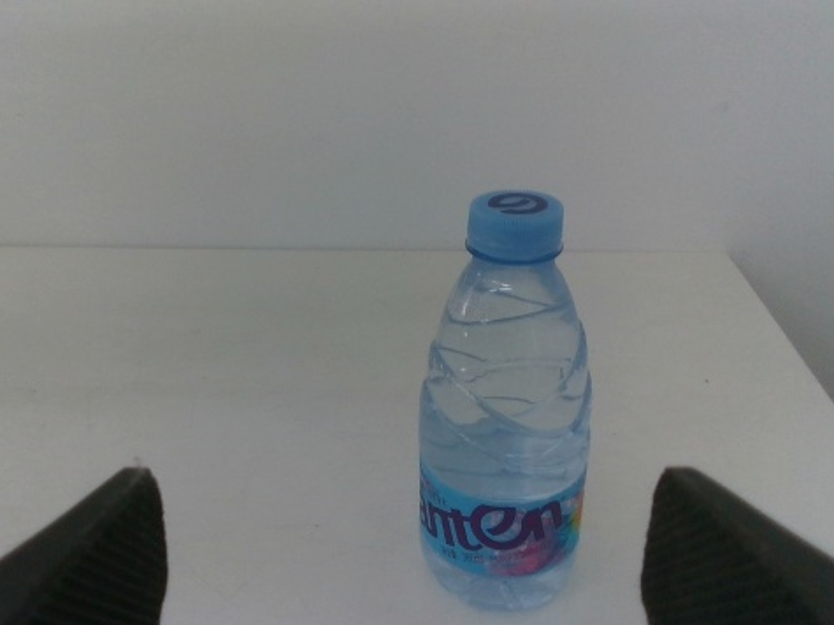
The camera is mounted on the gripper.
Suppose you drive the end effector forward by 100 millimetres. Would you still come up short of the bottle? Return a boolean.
True
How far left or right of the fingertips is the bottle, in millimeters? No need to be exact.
40 millimetres right.
